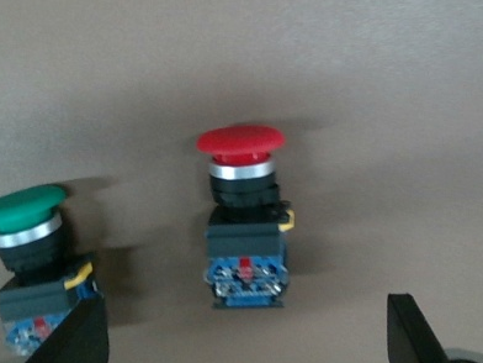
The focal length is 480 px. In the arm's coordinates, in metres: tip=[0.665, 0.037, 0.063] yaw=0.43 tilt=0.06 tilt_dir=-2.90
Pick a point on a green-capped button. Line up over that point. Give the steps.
Green-capped button: at (22, 209)
Going straight down, the gripper lands at: (258, 255)
Error right in the image ≈ -0.104 m
Error up in the image ≈ 0.021 m
Image right, in the arm's axes = (cos(yaw), sin(yaw)) = (cos(0.43), sin(0.43)) = (0.909, 0.417)
Image up, in the arm's axes = (-sin(yaw), cos(yaw)) = (-0.417, 0.909)
Move = error right × image right + error up × image up = -0.104 × (0.909, 0.417) + 0.021 × (-0.417, 0.909) = (-0.103, -0.024) m
New position = tip + move = (0.665, 0.037) + (-0.103, -0.024) = (0.562, 0.013) m
Length of the move = √((-0.103)² + (-0.024)²) = 0.106 m
Already lined up (within 0.02 m)? 0.106 ≥ 0.02, so no
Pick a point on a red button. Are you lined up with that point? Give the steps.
Red button: at (233, 146)
Going straight down, the gripper lands at: (258, 255)
Error right in the image ≈ -0.010 m
Error up in the image ≈ 0.048 m
Image right, in the arm's axes = (cos(yaw), sin(yaw)) = (cos(0.43), sin(0.43)) = (0.909, 0.417)
Image up, in the arm's axes = (-sin(yaw), cos(yaw)) = (-0.417, 0.909)
Move = error right × image right + error up × image up = -0.010 × (0.909, 0.417) + 0.048 × (-0.417, 0.909) = (-0.029, 0.039) m
New position = tip + move = (0.665, 0.037) + (-0.029, 0.039) = (0.636, 0.076) m
Length of the move = √((-0.029)² + 0.039²) = 0.049 m
Lined up (within 0.02 m)? 0.049 ≥ 0.02, so no
